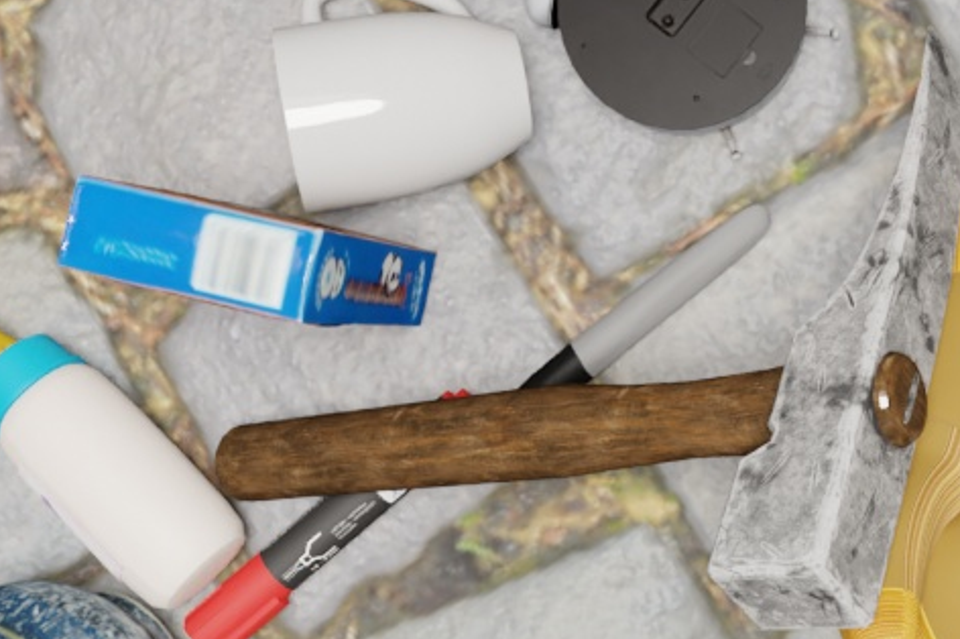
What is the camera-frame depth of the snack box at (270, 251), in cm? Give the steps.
Opposite edges: (65, 220), (427, 299)
Physical size across the line of sight ≈ 13.4 cm
Apparent size = √((427 - 65)² + (299 - 220)²) = 371 px
Focal length ≈ 1870 px
Depth = focal length × physical size / apparent size = 1870 × 13.4 / 371 = 67.5 cm
